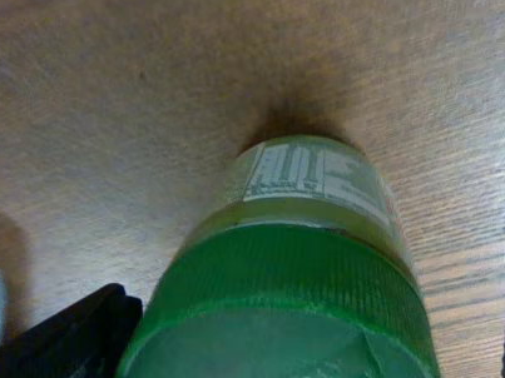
the ribbed green plastic lid from gripper fingertips:
0.03 metres
